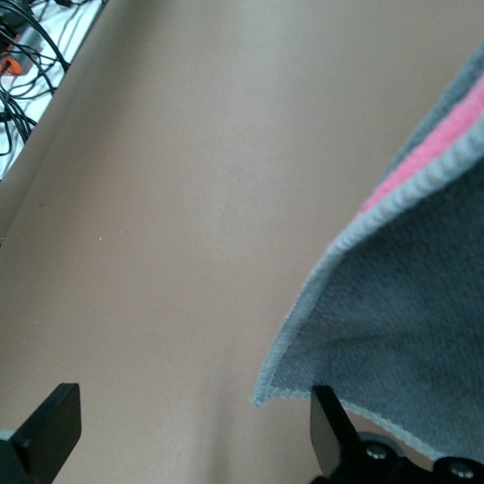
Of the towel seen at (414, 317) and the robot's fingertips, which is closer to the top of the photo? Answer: the towel seen at (414, 317)
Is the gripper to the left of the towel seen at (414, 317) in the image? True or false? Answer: true
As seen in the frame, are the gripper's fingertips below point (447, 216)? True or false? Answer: true
